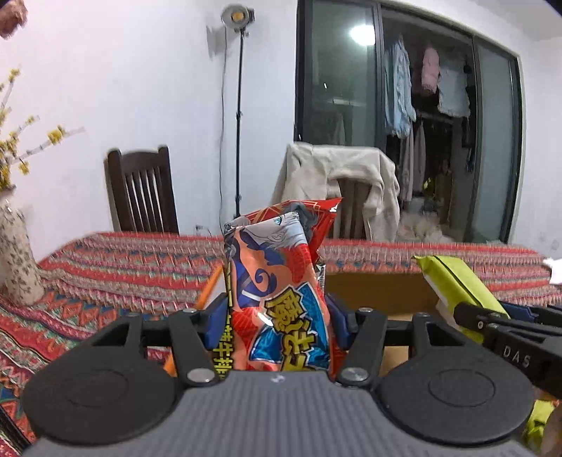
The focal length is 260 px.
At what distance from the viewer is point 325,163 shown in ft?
3.53

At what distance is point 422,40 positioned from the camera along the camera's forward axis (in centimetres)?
185.1

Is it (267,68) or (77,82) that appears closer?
(77,82)

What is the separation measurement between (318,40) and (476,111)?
1.54 m

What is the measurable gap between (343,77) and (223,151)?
1095mm

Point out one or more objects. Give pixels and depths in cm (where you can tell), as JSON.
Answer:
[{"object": "flower vase", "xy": [16, 260]}, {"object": "dark wooden chair", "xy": [141, 190], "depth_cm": 82.6}, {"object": "green packet", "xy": [457, 285], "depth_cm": 18.3}]

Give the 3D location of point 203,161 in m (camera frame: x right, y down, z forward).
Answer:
(-0.447, -0.426, 1.468)

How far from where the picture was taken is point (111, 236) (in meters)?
0.58

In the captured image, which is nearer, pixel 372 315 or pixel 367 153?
pixel 372 315

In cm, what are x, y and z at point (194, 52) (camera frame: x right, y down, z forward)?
(-47.8, -102.1, 116.4)

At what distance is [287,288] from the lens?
128 millimetres

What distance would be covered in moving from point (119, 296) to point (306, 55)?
77.36 inches

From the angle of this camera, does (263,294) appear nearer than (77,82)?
Yes

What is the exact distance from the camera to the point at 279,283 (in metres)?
0.13

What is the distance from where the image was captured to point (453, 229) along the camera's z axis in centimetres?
310.8

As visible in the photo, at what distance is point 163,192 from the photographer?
1.01 metres

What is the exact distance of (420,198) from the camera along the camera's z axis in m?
3.39

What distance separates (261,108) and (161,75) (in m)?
0.86
